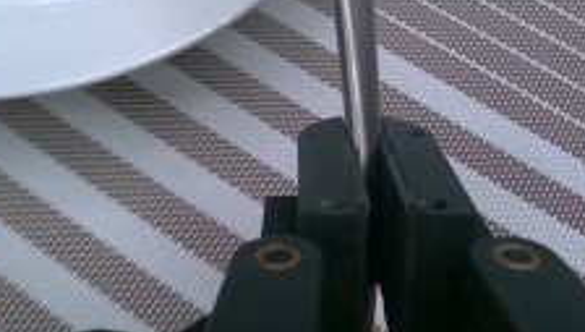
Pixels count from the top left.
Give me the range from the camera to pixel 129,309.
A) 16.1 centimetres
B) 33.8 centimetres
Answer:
A)
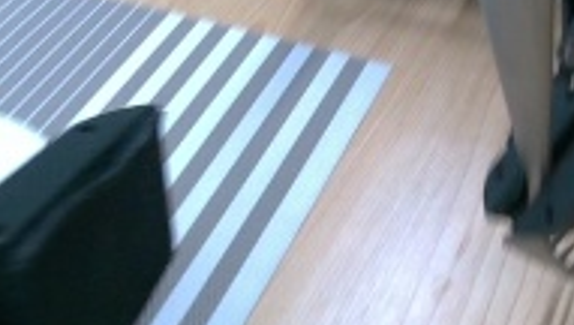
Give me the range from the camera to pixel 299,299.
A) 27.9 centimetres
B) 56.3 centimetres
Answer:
A)
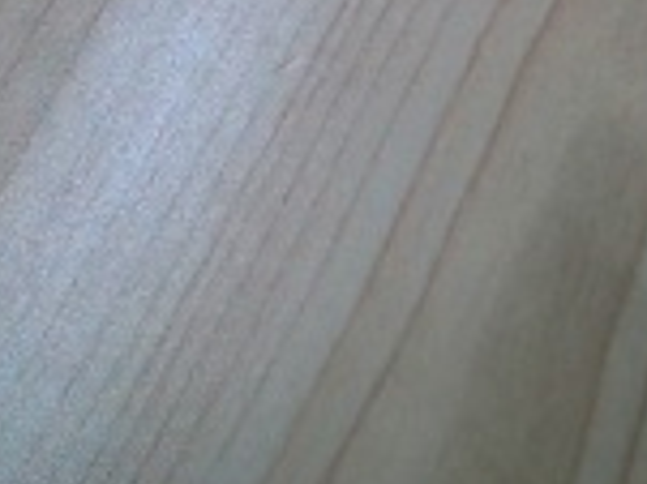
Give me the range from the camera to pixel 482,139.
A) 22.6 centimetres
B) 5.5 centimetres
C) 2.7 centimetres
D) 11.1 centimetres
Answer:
D)
